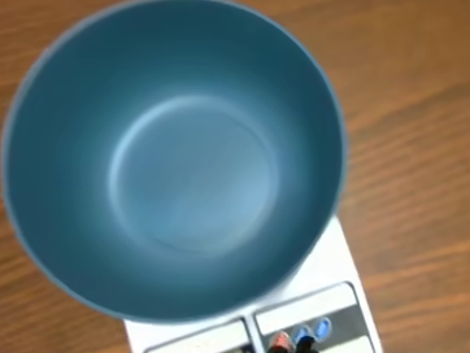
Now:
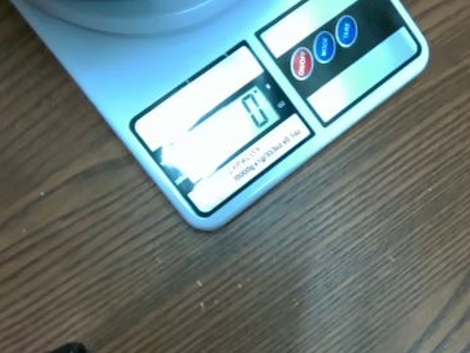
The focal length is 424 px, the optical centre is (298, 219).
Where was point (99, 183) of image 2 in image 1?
out of view
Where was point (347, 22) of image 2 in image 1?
[323, 323]
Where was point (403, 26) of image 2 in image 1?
[366, 335]
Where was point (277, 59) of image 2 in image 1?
[262, 335]
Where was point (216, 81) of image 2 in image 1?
[213, 339]
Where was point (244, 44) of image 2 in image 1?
[242, 319]
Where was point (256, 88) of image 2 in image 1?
[240, 351]
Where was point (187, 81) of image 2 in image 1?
[193, 333]
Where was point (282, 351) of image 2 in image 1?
out of view
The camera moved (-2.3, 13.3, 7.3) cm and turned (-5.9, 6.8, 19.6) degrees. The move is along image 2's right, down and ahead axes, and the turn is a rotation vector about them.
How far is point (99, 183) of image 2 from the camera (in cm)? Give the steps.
In image 1: out of view, so can't triangulate
Estimated depth ≈ 20.6 cm
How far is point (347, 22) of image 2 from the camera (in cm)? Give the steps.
In image 1: (323, 323)
Lens distortion: small
With the camera's turn undone = (323, 323) rotated by (5.9, -6.8, -19.6) degrees = (299, 273)
Parallax in y = 273 − 22 = 251 px
Pixels from centre = 273 − 219 = 54 px
Depth = (focal length × move down − pixels from centre × move ahead) ÷ parallax = (424 × 13.3 − 54 × 7.3) ÷ 251 = (5639.2 − 394.2) ÷ 251 = 5245 ÷ 251 = 20.9 cm
